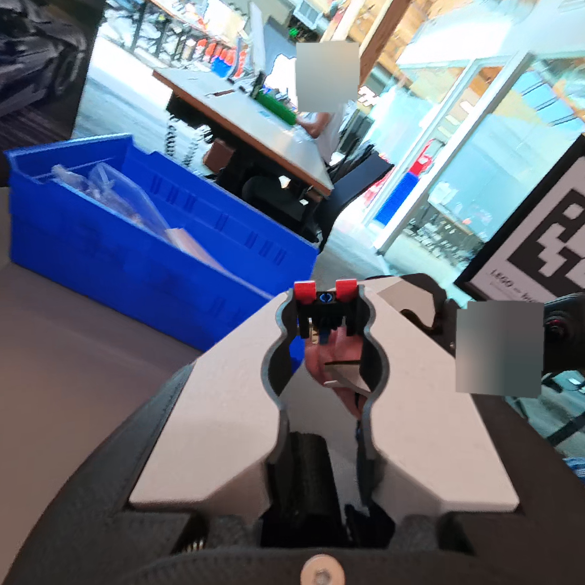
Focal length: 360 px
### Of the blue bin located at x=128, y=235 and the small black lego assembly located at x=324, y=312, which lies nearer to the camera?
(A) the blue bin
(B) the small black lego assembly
(B)

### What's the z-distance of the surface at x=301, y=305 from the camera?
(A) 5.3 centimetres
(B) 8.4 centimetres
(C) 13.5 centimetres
(C)

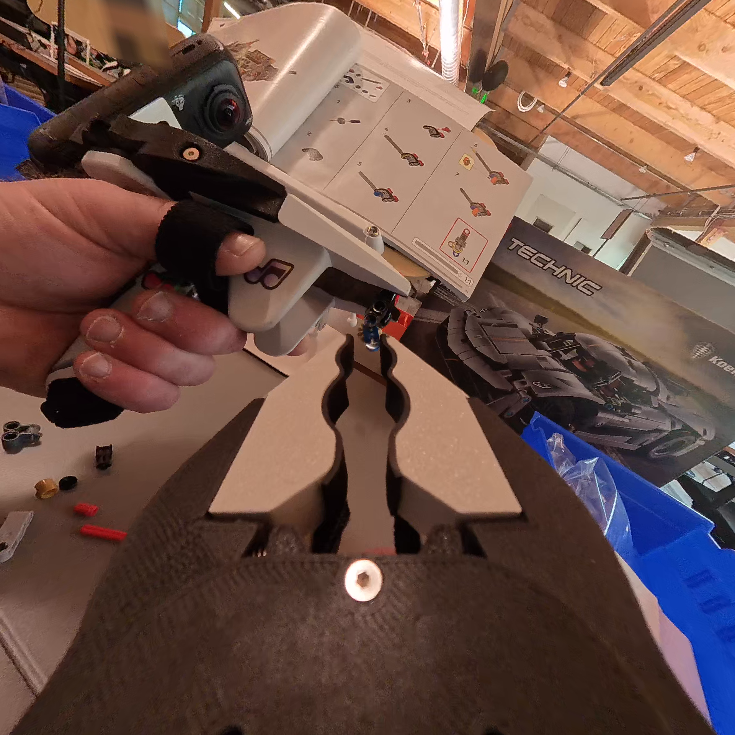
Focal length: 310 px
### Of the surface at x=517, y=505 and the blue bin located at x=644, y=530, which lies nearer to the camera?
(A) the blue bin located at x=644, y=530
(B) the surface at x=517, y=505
(B)

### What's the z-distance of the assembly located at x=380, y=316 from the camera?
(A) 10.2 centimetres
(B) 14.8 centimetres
(B)

